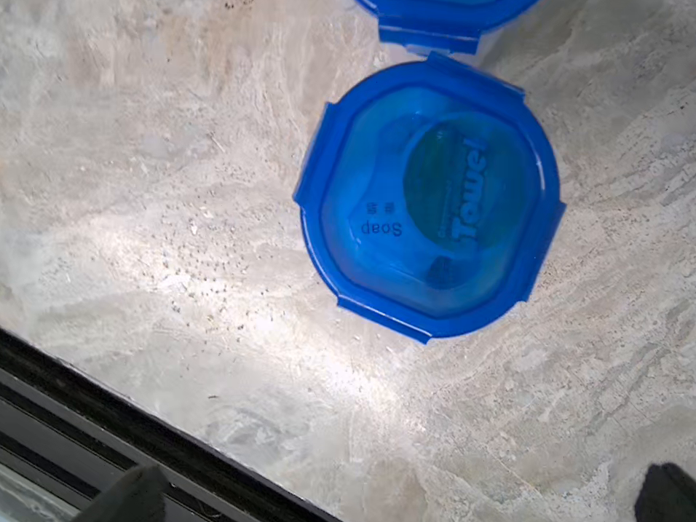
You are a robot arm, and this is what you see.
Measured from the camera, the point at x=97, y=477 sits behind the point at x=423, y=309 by 7.9 inches.
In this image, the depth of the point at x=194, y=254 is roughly 13.2 inches.
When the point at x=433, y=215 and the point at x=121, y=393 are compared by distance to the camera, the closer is the point at x=433, y=215.
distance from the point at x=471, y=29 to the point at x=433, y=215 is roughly 2.3 inches
